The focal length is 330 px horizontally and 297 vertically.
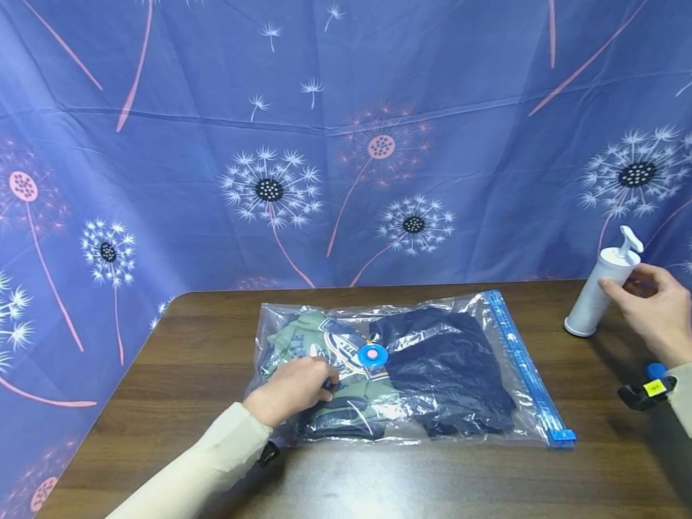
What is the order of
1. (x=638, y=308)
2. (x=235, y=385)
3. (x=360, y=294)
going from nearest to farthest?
(x=638, y=308) → (x=235, y=385) → (x=360, y=294)

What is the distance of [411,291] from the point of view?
0.78 m

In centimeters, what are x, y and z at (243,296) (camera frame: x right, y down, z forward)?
(-24.4, 9.7, 79.1)

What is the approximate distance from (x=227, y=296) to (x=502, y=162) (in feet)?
2.14

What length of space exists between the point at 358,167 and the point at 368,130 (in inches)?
2.64

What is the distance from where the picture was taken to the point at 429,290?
78.0cm

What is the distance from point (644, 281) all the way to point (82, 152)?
0.90m

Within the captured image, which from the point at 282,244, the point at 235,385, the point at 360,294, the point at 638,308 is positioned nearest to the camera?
the point at 638,308

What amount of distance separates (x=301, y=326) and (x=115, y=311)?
1.104 ft

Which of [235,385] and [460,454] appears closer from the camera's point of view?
[460,454]

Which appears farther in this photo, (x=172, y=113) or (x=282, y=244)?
(x=282, y=244)

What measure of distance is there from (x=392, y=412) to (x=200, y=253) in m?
0.51

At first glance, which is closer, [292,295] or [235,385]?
[235,385]

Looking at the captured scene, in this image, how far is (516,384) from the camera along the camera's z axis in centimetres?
54.2

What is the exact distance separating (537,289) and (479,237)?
0.19 metres

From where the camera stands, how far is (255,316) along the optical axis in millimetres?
727

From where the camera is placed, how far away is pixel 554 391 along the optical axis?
552 mm

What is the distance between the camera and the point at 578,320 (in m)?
0.60

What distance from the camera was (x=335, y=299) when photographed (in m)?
0.75

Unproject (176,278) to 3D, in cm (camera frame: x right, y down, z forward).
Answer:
(-39.1, 4.9, 75.8)

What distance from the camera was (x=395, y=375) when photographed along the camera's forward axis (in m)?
0.56

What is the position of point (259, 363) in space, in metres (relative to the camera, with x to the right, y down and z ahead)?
(-0.157, 0.208, 0.601)

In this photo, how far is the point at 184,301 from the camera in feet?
2.59
